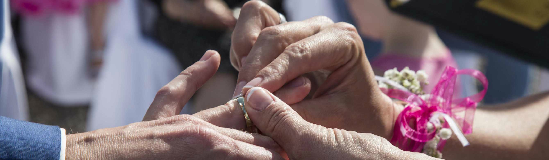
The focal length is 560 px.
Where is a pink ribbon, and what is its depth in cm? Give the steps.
Pixel: (432, 107)
Edges: (391, 139), (486, 78)
Size in the image = sqrt((486 - 391)^2 + (139 - 78)^2) = 113 px
Actual size: about 11.1 cm
Depth = focal length * actual size / size in the image = 560 * 11.1 / 113 = 55.0 cm
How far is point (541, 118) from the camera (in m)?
0.607
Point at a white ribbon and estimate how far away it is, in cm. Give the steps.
Pixel: (451, 126)
Edges: (435, 113), (468, 142)
Size in the image = sqrt((468 - 435)^2 + (142 - 113)^2) = 44 px
Actual size: about 4.2 cm
Depth = focal length * actual size / size in the image = 560 * 4.2 / 44 = 53.5 cm
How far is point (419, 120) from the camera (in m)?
0.545
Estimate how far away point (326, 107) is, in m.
0.526
